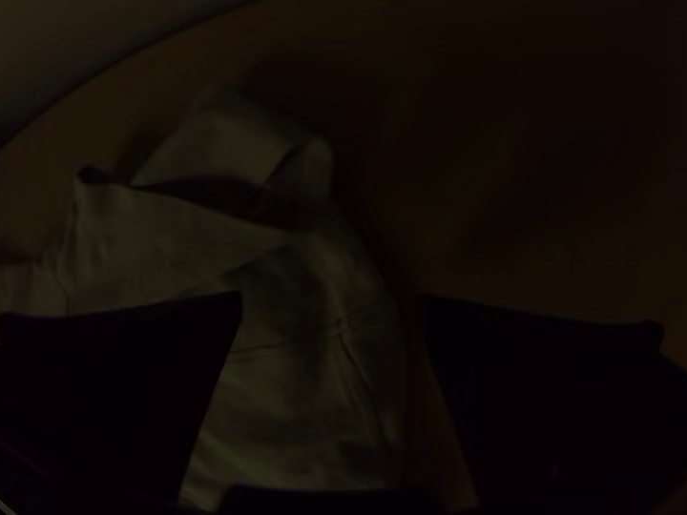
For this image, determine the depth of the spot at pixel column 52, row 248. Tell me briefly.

0.160 metres, roughly.

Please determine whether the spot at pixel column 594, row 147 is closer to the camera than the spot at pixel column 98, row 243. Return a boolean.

True

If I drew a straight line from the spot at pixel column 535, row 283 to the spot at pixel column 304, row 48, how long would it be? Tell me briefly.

Just about 0.147 metres.

